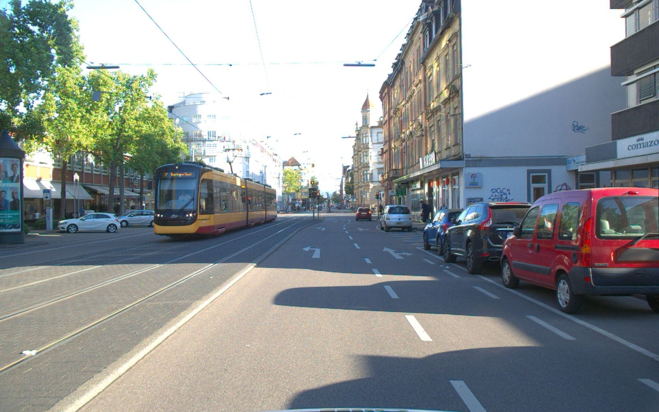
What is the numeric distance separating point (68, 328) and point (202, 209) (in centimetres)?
1780

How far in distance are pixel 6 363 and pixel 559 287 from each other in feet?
24.8

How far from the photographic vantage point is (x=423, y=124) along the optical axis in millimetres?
45120

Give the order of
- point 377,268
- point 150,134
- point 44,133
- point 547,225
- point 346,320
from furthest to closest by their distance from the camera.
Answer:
point 150,134 > point 44,133 > point 377,268 > point 547,225 > point 346,320

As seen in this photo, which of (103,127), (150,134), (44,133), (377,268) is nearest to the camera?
(377,268)

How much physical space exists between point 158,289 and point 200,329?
3963 millimetres

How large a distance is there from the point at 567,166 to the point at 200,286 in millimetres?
27185

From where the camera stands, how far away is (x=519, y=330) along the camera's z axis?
747 centimetres

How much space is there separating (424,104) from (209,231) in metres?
24.7

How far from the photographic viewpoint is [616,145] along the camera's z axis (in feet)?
80.4

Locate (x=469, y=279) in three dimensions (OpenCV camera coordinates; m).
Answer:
(3.08, 1.68, 12.65)

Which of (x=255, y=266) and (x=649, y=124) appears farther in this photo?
(x=649, y=124)

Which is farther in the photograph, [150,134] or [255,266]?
[150,134]

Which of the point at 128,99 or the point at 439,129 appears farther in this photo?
the point at 128,99

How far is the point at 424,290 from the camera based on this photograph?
10.9m

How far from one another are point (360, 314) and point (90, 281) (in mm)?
7496

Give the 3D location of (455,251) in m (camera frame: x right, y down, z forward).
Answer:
(3.30, 1.27, 15.13)

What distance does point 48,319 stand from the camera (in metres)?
8.52

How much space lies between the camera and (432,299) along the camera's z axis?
10014 mm

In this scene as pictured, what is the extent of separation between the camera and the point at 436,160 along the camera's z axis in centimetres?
3640

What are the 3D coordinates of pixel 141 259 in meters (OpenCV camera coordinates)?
(-6.41, 1.80, 18.37)

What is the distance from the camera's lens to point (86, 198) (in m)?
56.1

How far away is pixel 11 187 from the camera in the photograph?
88.5 feet
